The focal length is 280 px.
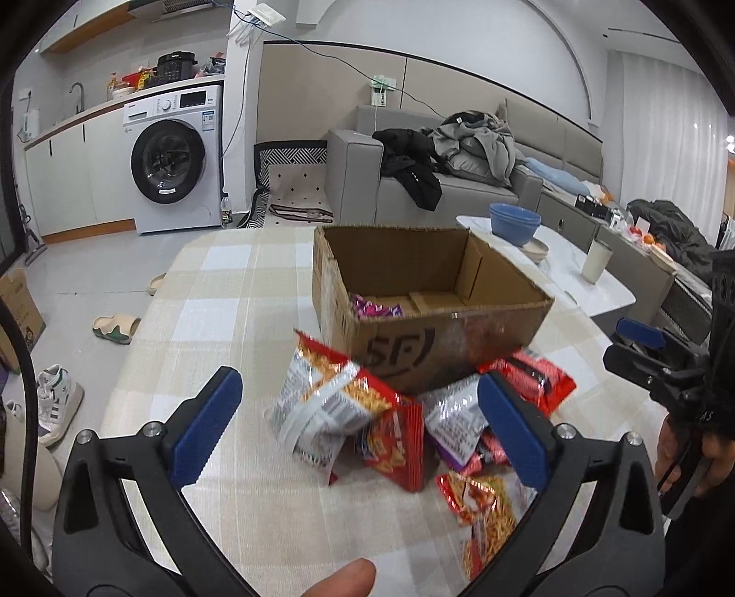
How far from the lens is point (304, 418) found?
0.205 meters

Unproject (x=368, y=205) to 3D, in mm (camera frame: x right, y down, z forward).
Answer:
(54, -621, 2002)

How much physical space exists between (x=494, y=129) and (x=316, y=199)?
1.879 metres

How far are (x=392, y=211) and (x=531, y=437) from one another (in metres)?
2.102

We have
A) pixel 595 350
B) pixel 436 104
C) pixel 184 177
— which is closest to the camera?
pixel 595 350

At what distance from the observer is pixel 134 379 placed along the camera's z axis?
276 mm

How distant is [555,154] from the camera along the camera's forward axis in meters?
2.796

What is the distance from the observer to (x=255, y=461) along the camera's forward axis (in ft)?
0.767

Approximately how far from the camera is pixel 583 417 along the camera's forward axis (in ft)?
0.836

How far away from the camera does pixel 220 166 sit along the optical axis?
185.6cm

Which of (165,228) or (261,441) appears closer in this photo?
(261,441)

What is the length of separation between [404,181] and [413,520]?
2.031 metres

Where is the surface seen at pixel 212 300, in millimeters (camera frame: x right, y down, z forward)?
(-248, 15, 434)

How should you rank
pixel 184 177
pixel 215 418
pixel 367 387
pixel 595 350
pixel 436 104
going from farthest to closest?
1. pixel 436 104
2. pixel 184 177
3. pixel 595 350
4. pixel 367 387
5. pixel 215 418

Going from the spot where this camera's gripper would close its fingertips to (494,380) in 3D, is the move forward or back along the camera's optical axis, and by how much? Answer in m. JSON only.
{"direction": "back", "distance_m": 0.034}

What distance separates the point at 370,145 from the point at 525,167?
187.0cm

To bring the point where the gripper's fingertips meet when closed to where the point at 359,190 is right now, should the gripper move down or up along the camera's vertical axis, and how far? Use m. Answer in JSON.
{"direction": "up", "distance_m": 0.749}

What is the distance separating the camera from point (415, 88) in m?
2.280

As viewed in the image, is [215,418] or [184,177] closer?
[215,418]

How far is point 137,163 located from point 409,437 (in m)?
2.492

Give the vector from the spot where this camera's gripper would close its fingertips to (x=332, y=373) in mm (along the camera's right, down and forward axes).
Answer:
(-22, 31, 91)

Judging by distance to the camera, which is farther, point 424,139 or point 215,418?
point 424,139

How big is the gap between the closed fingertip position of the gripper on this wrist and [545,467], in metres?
0.092

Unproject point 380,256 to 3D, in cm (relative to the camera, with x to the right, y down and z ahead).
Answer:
(2.8, -5.0, 40.2)

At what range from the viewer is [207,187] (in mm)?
1899

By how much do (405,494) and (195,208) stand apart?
2.388 meters

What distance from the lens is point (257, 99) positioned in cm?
202.3
